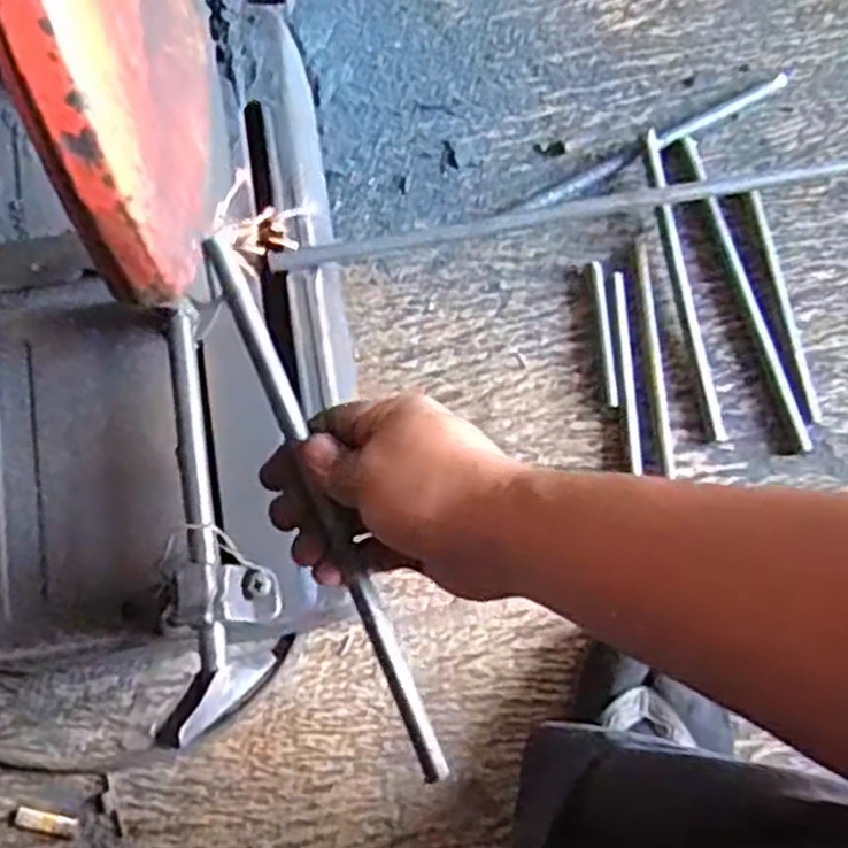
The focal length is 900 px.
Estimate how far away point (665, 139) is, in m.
0.688
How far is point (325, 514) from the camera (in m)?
0.407
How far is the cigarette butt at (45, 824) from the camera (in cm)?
58.7
